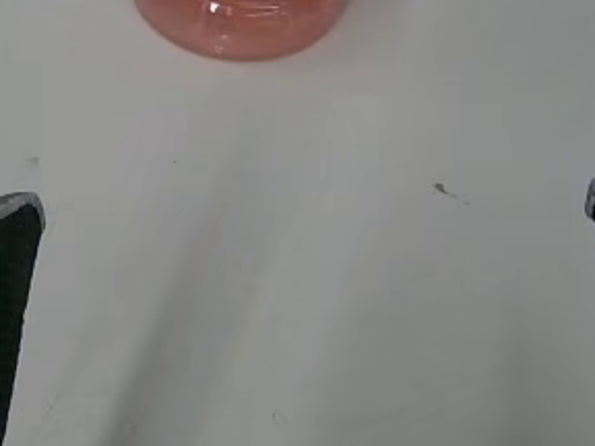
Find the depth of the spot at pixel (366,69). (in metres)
around 0.22 m

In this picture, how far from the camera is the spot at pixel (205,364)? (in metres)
around 0.17 m

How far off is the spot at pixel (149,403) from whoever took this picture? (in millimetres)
around 163 mm

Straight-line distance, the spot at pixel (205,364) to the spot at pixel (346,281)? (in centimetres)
around 4 cm

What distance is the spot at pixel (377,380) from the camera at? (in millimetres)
around 172 mm

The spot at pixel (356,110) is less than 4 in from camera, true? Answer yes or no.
no

